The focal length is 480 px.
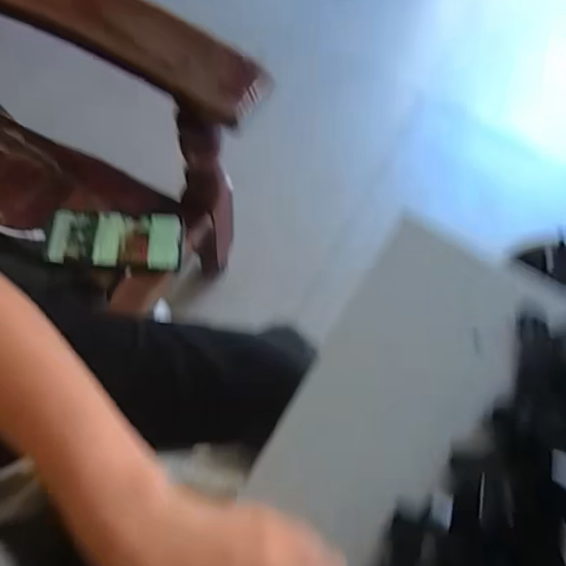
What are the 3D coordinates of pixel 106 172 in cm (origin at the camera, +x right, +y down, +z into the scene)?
(-26.4, -16.5, 71.3)

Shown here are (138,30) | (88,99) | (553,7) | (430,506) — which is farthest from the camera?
(553,7)

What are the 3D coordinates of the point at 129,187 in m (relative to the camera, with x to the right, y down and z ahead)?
(-0.225, -0.141, 0.701)

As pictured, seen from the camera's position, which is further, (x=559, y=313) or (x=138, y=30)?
(x=138, y=30)

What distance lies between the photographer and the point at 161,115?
1.038m

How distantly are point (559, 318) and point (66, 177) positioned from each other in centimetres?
64.3

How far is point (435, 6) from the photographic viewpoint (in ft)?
6.839

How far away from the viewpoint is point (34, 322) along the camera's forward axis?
0.308 meters

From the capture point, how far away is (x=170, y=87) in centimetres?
47.6

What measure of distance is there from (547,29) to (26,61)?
212.9cm

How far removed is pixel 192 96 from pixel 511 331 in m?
0.360

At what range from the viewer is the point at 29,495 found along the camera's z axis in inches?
15.81

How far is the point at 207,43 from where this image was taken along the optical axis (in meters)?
0.478

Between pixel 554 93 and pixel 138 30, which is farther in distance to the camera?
pixel 554 93

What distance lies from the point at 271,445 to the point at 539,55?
2.389 meters

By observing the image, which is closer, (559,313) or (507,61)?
(559,313)

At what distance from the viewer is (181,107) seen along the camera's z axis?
48.8cm

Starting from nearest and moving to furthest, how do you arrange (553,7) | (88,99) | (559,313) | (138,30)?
(559,313), (138,30), (88,99), (553,7)

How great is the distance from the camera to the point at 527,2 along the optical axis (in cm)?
205.2

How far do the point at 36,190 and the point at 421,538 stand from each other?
0.660 metres

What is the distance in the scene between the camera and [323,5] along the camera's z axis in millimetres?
1952

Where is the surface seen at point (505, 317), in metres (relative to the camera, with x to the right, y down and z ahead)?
(0.167, 0.026, 0.359)

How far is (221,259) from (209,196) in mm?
233
